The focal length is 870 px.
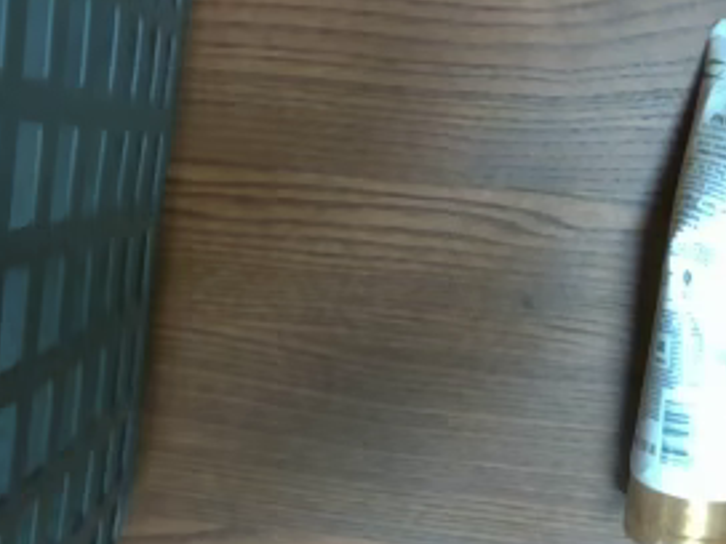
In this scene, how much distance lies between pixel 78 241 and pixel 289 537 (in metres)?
0.189

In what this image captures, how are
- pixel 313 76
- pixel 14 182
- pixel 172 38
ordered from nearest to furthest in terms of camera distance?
pixel 14 182 < pixel 172 38 < pixel 313 76

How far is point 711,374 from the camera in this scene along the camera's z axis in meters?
0.315

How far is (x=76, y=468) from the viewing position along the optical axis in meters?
0.298

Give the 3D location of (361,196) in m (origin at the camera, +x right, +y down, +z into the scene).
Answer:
(0.000, -0.032, 0.375)

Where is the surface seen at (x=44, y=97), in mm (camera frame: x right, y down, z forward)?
(-80, -44, 229)

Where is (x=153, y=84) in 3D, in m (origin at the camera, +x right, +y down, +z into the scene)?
(-0.076, -0.069, 0.331)

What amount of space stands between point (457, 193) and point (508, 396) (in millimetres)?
91

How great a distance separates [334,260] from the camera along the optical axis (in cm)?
38.0

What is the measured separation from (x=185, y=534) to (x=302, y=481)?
6.2 cm

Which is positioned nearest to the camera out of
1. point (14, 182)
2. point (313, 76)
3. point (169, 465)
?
point (14, 182)

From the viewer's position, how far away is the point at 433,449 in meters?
0.383

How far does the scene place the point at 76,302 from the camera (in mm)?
277

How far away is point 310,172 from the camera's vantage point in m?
0.377

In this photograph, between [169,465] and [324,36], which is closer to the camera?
[324,36]

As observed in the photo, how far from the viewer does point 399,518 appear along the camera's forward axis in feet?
1.278

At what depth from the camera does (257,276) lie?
0.386 m

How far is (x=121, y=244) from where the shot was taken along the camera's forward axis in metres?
0.319

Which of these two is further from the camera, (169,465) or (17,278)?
(169,465)

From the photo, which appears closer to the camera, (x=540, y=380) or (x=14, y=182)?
(x=14, y=182)

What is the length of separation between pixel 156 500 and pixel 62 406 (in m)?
0.146

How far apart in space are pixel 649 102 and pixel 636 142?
0.056 ft

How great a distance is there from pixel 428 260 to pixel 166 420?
139mm
